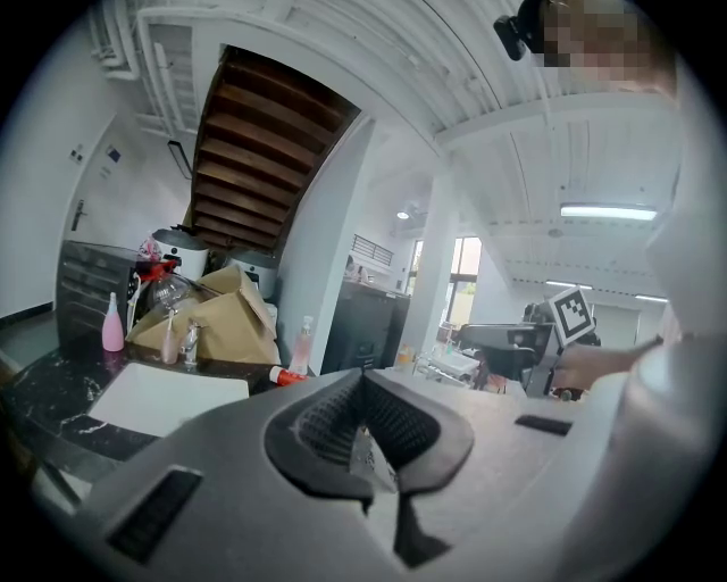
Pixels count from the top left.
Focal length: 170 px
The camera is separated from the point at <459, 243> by 444.3cm.
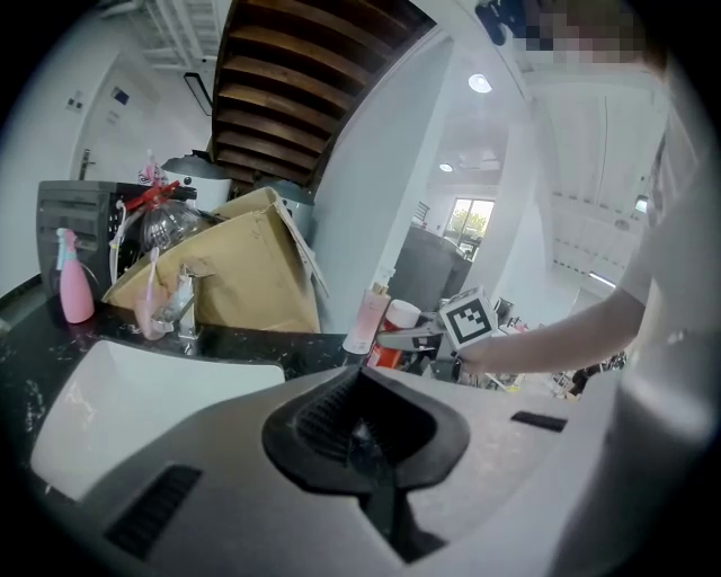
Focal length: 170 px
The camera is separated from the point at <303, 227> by 133.8cm.
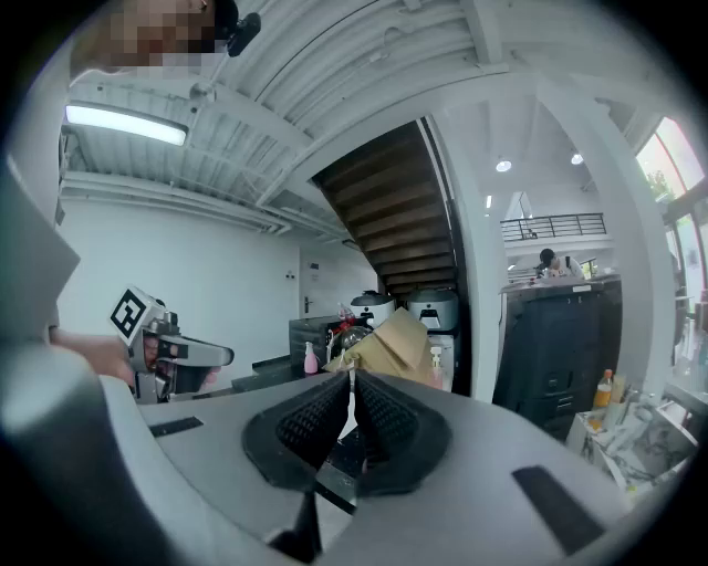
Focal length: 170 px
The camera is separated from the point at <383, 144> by 136.9cm.
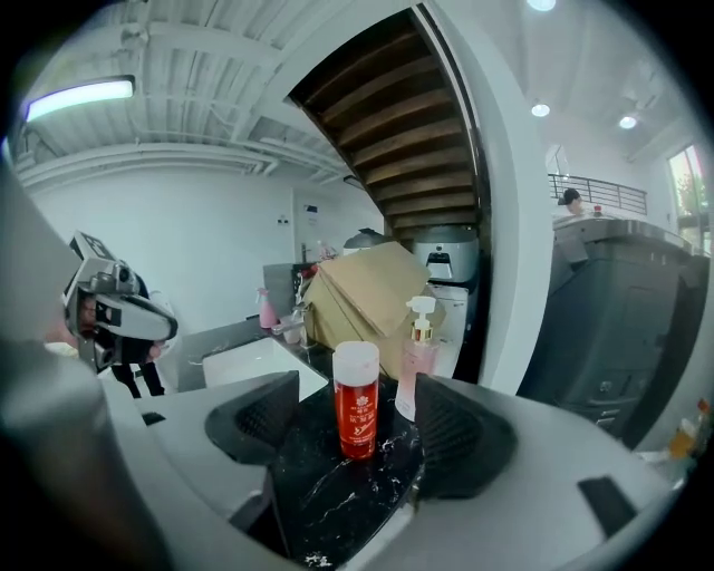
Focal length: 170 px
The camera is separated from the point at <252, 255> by 222.2cm.
